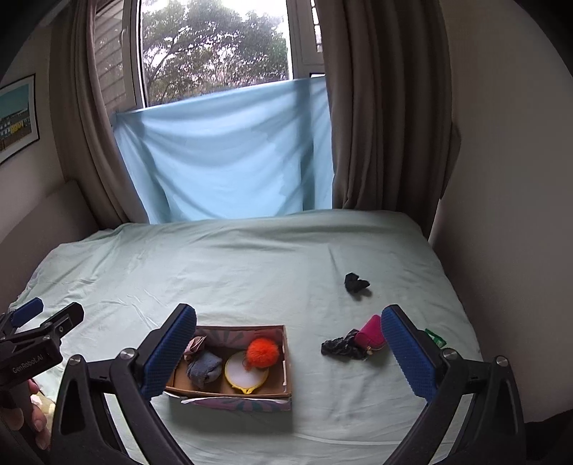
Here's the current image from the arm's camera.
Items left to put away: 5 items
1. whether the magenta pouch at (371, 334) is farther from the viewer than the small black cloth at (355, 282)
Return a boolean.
False
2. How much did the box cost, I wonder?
Can't tell from the photo.
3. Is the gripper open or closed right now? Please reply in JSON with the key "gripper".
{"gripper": "open"}
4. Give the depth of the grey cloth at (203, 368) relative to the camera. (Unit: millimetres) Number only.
396
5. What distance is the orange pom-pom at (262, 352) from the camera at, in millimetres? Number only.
422
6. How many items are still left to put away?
There are 5 items left to put away.
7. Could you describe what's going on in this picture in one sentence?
A wide pale-covered surface in a curtained room by a window holds an open box with several items in it and a few small soft-looking things scattered nearby, with black gripper parts in the foreground.
